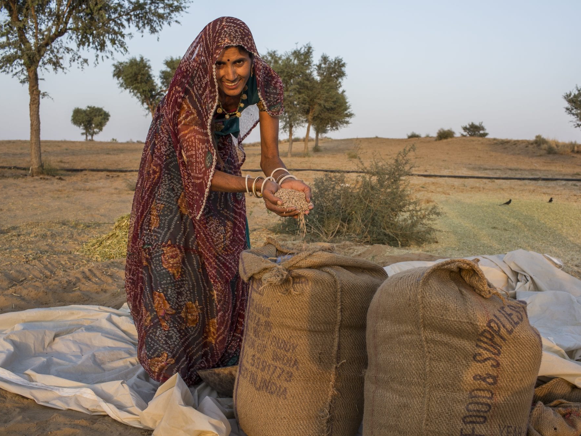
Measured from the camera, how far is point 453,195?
31.4 feet

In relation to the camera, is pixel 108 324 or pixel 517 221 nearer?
pixel 108 324

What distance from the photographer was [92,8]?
11.6 metres

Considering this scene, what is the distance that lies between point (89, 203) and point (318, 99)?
15.1m

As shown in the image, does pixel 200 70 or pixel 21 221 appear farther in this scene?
pixel 21 221

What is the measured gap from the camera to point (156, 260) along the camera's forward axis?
2437 millimetres

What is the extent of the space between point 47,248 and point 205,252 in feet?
12.4

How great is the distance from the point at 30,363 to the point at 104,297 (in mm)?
1420

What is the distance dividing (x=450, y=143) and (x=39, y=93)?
20.6m

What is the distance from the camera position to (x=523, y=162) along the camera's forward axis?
1850 centimetres

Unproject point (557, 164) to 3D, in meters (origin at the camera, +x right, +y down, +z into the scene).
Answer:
(9.41, -1.90, 17.48)

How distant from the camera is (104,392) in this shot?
2.32m

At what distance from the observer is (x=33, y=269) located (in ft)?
15.2

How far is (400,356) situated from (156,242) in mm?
1319

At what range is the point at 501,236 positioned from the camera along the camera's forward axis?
20.8ft

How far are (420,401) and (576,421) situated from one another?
0.67 meters

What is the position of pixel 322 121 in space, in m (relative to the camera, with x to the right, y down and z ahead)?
(1.52, -4.57, 23.71)

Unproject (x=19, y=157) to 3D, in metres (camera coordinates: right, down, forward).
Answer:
(-9.25, -2.05, 17.37)

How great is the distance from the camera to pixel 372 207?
6053 millimetres

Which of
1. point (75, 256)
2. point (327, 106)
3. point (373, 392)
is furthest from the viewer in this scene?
point (327, 106)

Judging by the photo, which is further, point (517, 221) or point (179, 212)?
point (517, 221)

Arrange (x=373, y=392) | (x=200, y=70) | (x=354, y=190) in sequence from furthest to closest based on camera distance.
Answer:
(x=354, y=190), (x=200, y=70), (x=373, y=392)

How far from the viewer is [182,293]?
2.47 metres
